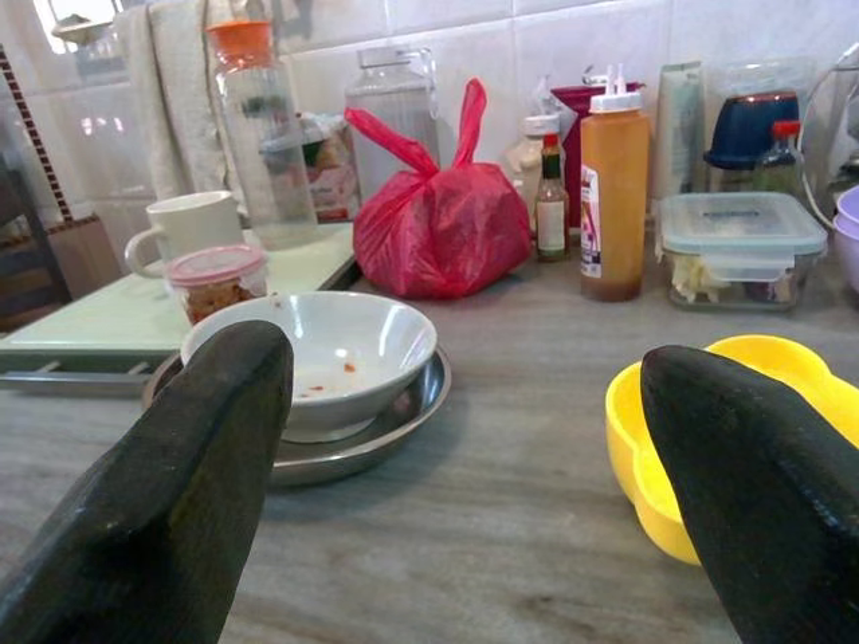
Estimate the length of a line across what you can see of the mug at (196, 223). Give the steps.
Actual span ~ 11.9 cm
Edge pixels: (125, 254), (236, 206)
Apparent span = sqrt((236 - 125)**2 + (254 - 206)**2) = 121 px
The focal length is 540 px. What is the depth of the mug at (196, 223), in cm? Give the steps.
Depth = focal length * actual span / apparent span = 540 * 11.9 / 121 = 53.1 cm
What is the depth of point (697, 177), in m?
0.636
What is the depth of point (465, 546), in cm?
25.0
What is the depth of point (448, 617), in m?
0.218
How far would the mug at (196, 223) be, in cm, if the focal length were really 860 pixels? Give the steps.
Depth = focal length * actual span / apparent span = 860 * 11.9 / 121 = 84.6 cm
